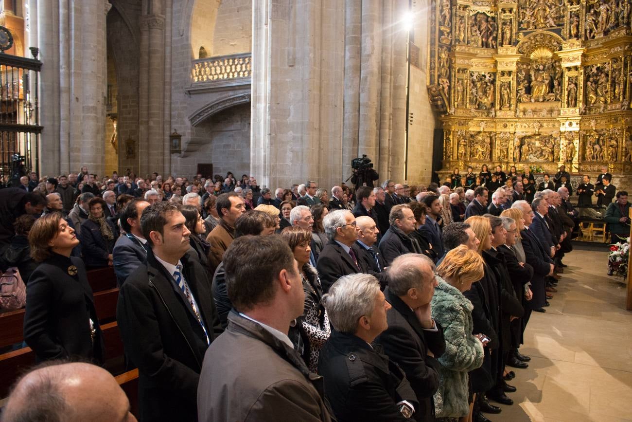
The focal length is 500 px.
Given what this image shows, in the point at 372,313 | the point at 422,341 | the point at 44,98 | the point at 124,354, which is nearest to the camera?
the point at 372,313

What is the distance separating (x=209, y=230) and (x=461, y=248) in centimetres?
312

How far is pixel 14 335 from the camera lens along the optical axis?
379 cm

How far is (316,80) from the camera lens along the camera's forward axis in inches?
417

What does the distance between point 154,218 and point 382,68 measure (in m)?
13.0

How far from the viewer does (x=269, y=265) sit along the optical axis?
5.88 ft

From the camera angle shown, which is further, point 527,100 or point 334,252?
point 527,100

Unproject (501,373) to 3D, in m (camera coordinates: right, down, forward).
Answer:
(1.76, 1.54, 4.71)

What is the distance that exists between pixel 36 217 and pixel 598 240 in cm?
1399

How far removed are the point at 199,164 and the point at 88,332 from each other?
18174 millimetres

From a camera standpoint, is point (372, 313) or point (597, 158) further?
point (597, 158)

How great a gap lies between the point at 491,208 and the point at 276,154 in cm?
449

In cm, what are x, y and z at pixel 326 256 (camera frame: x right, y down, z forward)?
(9, 37, 412)

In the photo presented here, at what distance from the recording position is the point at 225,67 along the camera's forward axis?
19281mm

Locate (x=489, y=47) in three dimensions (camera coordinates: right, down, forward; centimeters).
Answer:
(713, -671, 2045)

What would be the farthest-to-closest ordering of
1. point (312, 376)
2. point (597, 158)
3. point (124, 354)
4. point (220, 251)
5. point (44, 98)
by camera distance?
point (597, 158) > point (44, 98) > point (220, 251) > point (124, 354) > point (312, 376)

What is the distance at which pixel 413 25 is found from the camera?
17.0 meters

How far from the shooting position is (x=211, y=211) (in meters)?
6.32

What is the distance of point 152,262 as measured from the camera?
9.05 feet

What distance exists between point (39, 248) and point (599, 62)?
20.4 m

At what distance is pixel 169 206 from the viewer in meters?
2.92

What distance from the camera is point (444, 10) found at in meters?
19.4

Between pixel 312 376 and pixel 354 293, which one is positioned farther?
pixel 354 293
